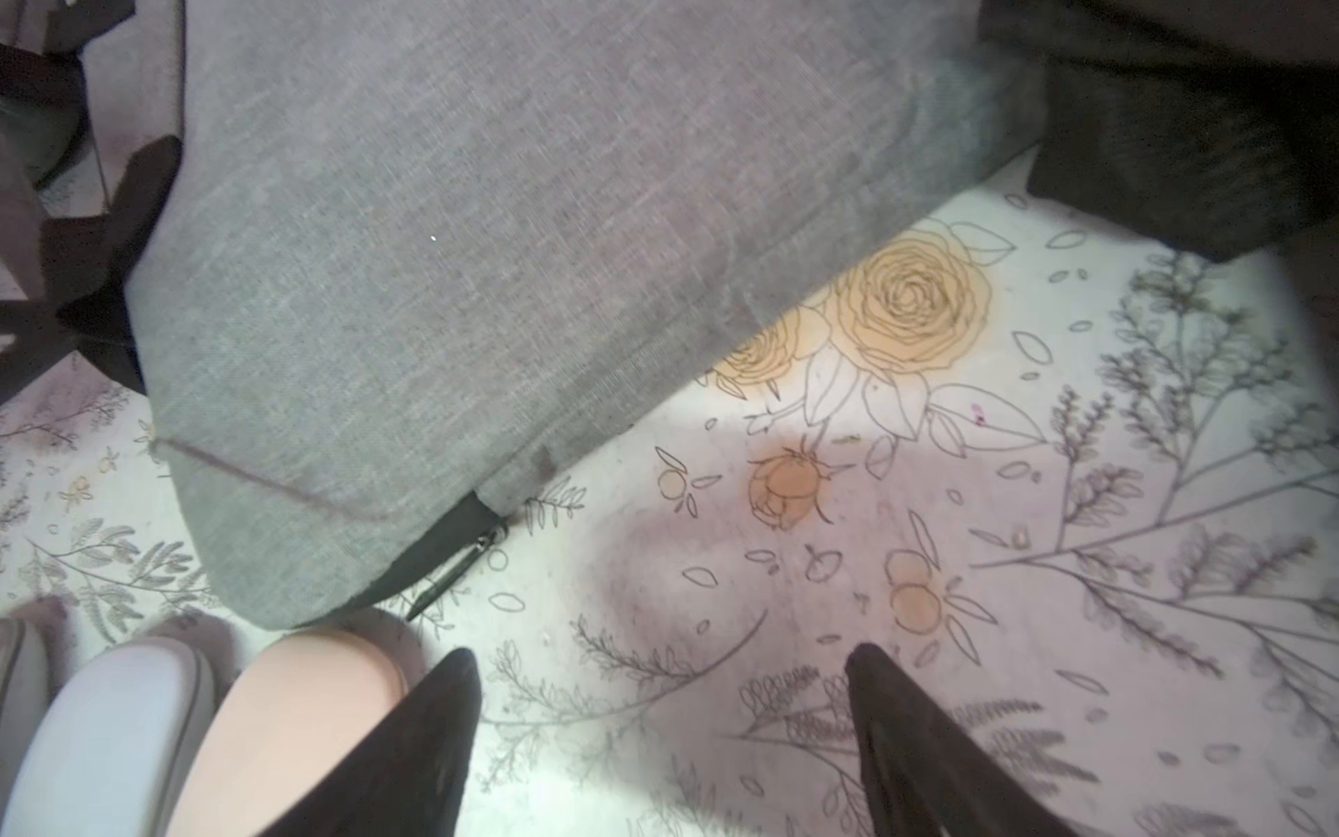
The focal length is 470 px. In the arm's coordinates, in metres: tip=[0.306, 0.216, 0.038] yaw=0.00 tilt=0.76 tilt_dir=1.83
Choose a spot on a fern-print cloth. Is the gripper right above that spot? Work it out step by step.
Fern-print cloth: at (1006, 466)
Where the gripper would land: (689, 656)
Gap right in the picture ≈ 0.077 m
Gap up in the picture ≈ 0.043 m
Picture right, in the arm's axes = (cos(yaw), sin(yaw)) = (cos(0.00), sin(0.00)) = (1.000, 0.000)
Picture up, in the arm's axes = (-sin(yaw), cos(yaw)) = (0.000, 1.000)
Move = gap right × picture right + gap up × picture up = 0.077 × (1.000, 0.000) + 0.043 × (0.000, 1.000) = (0.077, 0.043) m
Target = tip + move = (0.306, 0.216) + (0.077, 0.043) = (0.383, 0.259) m
Length of the move = √(0.077² + 0.043²) = 0.088 m
Lined up (within 0.02 m)? 0.088 ≥ 0.02, so no
